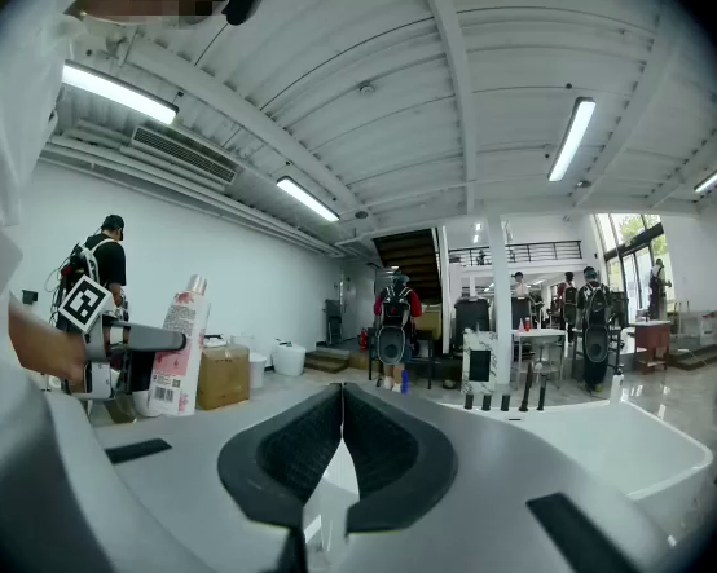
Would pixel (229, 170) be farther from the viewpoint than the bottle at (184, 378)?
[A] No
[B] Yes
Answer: B
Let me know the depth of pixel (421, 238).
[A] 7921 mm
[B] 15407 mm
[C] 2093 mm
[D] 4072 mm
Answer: D
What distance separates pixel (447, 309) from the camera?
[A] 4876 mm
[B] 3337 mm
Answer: B
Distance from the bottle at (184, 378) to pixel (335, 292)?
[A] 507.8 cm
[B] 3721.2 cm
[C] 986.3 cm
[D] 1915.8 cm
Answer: A
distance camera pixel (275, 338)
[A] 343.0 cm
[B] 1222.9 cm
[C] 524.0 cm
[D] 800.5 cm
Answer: A
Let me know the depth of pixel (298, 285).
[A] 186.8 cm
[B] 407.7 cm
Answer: B
